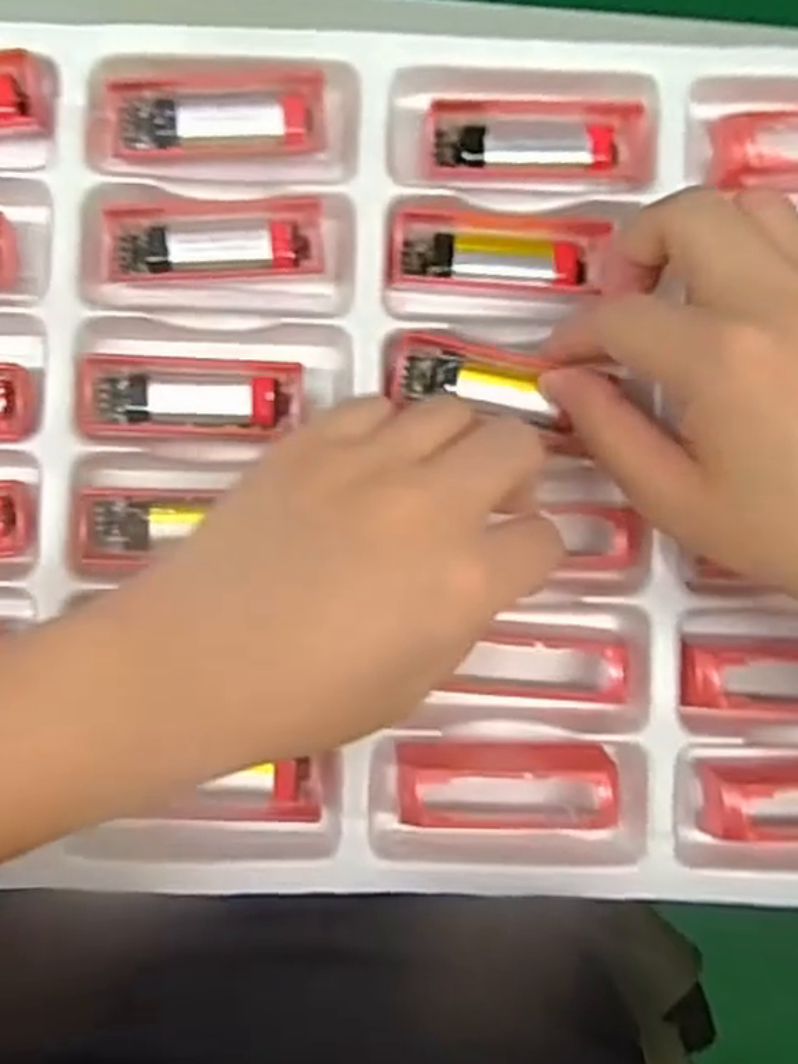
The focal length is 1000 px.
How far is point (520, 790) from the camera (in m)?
0.354
